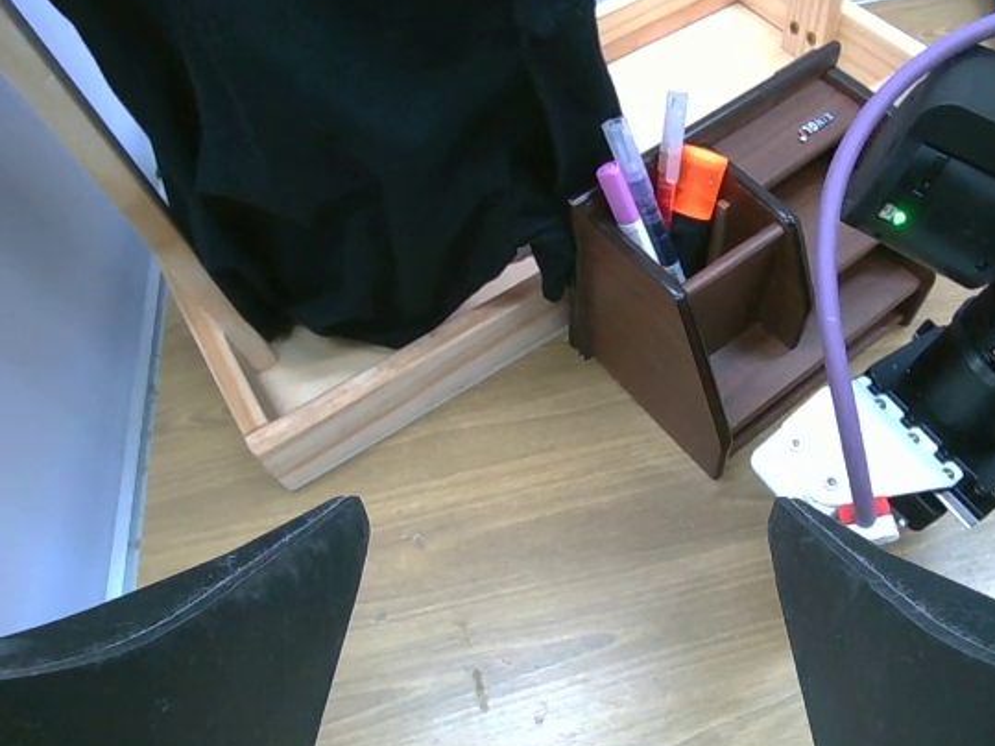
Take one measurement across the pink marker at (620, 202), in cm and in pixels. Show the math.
Actual size ≈ 4.5 cm
Opposite edges: (605, 165), (641, 250)
Apparent size = √((641 − 605)² + (250 − 165)²) = 92 px
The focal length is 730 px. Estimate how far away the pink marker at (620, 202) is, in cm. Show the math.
Distance from the camera = focal length × actual size ÷ apparent size = 730 × 4.5 ÷ 92 = 35.7 cm
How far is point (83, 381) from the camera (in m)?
0.500
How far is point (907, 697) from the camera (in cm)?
8.5
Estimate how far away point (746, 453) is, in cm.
45.1
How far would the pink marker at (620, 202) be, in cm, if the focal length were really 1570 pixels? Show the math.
Distance from the camera = focal length × actual size ÷ apparent size = 1570 × 4.5 ÷ 92 = 76.8 cm
